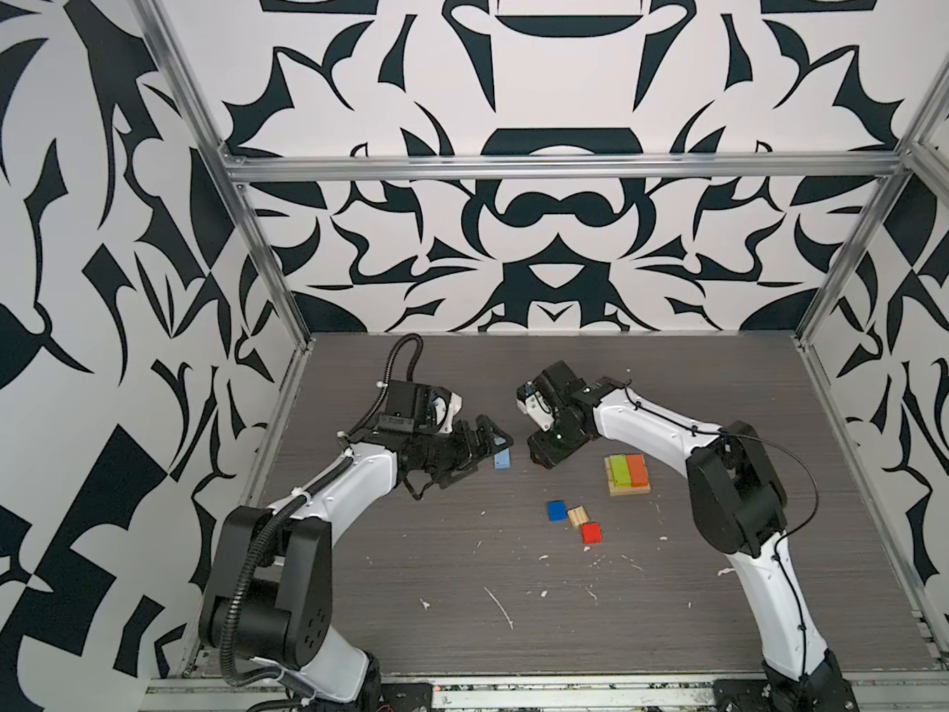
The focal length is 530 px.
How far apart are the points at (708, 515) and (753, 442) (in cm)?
9.7
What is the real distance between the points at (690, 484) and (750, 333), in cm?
78.6
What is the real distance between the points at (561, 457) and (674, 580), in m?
0.273
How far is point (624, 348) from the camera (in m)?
1.256
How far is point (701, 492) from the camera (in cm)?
58.8
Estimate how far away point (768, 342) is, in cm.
124.5
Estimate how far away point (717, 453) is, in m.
0.618
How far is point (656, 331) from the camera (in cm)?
128.5
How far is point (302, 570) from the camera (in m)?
0.456
